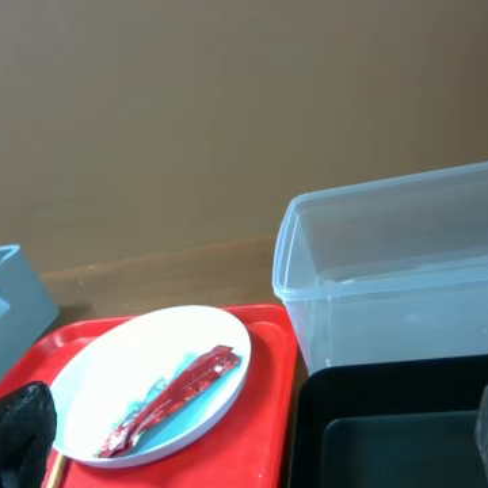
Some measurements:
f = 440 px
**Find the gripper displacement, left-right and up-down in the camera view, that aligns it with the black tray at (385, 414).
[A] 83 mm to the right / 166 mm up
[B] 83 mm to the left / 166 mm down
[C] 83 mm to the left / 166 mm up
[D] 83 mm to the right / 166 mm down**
[D]

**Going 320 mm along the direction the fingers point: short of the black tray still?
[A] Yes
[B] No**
[B]

